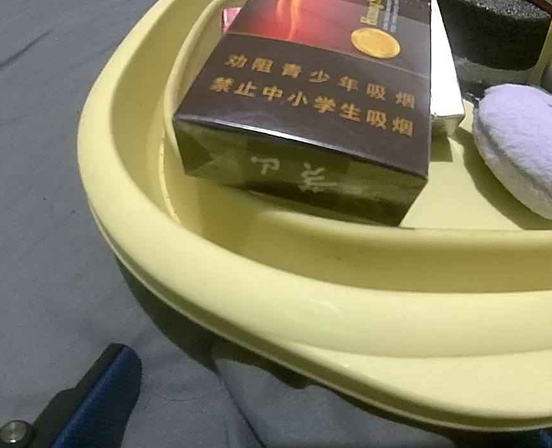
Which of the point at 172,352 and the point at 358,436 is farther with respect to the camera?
the point at 172,352

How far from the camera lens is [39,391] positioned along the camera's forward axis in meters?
0.093

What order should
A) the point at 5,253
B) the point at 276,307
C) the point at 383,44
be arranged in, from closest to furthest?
the point at 276,307
the point at 383,44
the point at 5,253

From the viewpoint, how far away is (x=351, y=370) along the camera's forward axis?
0.061m

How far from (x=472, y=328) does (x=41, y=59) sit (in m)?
0.282

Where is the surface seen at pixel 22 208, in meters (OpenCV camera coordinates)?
(-0.105, -0.007, 0.136)

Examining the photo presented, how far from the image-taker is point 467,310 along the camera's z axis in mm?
60

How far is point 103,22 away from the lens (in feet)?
0.779

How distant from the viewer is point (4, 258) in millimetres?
122

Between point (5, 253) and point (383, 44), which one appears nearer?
point (383, 44)

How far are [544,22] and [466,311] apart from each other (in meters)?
0.148

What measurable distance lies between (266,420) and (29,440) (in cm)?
5.4

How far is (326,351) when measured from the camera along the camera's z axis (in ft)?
0.206

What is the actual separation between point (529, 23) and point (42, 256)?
213 mm

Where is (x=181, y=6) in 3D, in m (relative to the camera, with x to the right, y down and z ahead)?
(-0.041, -0.091, 0.142)

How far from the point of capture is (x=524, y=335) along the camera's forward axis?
57 mm

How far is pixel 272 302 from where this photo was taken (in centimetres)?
6.5

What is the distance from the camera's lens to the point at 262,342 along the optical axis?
6.6cm

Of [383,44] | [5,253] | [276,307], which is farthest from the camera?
[5,253]

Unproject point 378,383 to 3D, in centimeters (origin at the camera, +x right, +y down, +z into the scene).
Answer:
(1.7, 2.7, 6.0)

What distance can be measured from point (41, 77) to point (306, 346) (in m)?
0.233

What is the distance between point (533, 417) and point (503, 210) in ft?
0.298

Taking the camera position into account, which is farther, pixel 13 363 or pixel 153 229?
pixel 13 363
